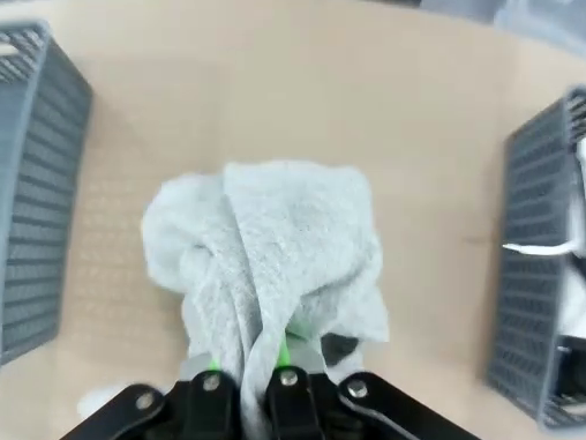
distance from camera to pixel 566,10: 140.1 centimetres
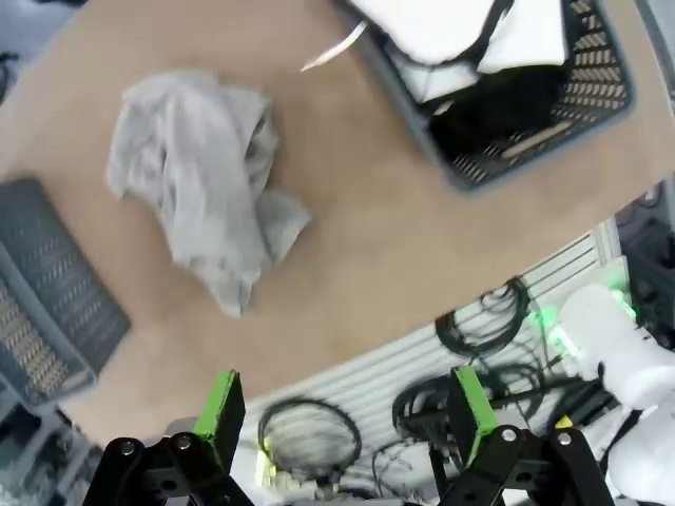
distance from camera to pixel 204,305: 47.8 centimetres
